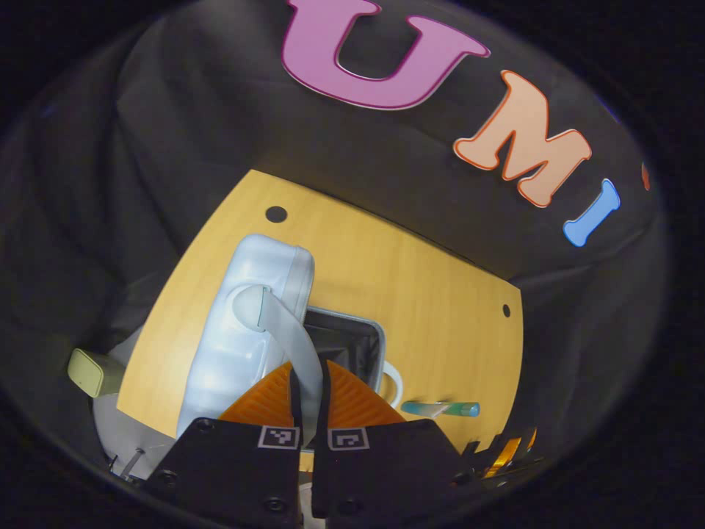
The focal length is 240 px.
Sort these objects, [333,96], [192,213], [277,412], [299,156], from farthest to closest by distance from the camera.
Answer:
[192,213] > [299,156] > [333,96] > [277,412]

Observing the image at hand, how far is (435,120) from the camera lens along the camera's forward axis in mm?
344

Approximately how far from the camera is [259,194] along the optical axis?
0.575 m

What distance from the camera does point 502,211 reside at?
1.674 ft

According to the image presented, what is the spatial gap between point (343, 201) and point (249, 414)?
0.644 metres

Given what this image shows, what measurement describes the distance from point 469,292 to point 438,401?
38.7 centimetres

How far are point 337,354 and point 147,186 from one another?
81.0 centimetres

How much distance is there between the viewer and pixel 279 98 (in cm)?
34.8

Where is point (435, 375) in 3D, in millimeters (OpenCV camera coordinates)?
(220, 310, 504)

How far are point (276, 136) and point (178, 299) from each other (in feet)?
1.542

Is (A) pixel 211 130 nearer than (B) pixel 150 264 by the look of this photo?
Yes

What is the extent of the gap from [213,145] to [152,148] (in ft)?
0.693

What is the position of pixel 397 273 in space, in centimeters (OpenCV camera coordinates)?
(11.8, 2.7, 60.3)

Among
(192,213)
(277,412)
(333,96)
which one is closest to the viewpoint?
(277,412)

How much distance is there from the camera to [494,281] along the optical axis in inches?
30.36

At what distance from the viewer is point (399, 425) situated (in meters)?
0.069

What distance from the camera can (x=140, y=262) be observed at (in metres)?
0.621

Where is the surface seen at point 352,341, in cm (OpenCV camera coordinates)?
(0.4, 17.7, 45.6)

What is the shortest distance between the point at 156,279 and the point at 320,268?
0.793 m

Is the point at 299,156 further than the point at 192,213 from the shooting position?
No

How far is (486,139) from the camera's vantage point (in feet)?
1.129

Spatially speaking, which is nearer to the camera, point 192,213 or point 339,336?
point 339,336

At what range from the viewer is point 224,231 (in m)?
0.487
